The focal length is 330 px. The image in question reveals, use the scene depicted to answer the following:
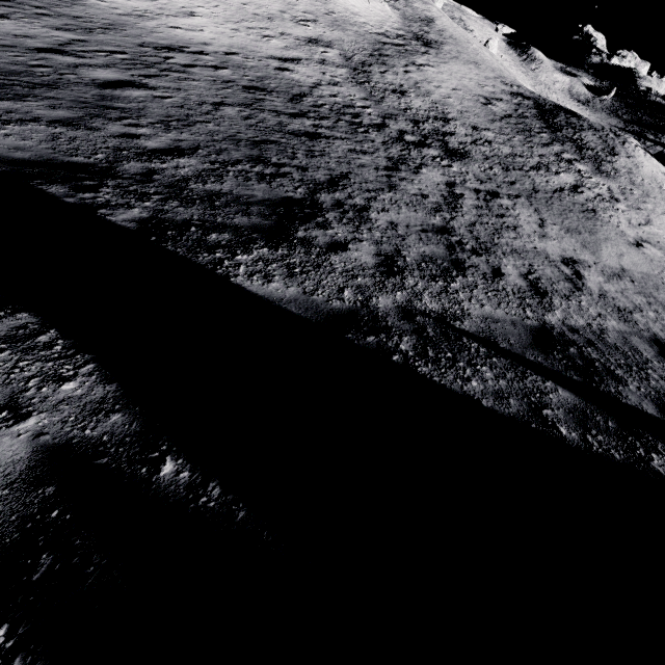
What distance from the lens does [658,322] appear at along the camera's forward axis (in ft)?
29.8

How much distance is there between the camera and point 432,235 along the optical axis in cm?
847

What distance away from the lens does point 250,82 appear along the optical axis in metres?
14.5

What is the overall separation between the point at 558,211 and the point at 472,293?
1170cm

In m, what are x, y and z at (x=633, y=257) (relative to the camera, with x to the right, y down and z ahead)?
(12.08, -3.02, 13.35)

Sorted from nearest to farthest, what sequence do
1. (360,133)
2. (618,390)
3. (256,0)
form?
(618,390)
(360,133)
(256,0)

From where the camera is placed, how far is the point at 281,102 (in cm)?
1386

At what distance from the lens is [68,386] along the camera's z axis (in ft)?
8.35

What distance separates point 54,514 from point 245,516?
105 centimetres

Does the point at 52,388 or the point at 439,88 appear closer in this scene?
the point at 52,388

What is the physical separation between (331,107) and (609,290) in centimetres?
1361

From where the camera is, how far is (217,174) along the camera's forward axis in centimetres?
754

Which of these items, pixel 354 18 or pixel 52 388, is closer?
pixel 52 388

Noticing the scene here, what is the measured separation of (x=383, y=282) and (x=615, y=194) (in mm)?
21897

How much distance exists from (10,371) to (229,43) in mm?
21979

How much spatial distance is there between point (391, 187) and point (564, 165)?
17106 mm

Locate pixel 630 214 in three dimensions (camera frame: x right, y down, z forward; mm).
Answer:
(15962, -6323, 17828)

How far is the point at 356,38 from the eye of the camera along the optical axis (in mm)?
26172

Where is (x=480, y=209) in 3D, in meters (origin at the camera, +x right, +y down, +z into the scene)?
(5.16, -4.29, 11.59)

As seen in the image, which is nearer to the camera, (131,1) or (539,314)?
(539,314)

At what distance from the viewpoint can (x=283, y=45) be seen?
2008 cm

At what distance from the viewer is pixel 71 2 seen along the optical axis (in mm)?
14938

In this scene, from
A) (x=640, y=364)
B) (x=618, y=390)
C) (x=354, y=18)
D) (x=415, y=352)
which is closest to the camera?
(x=415, y=352)
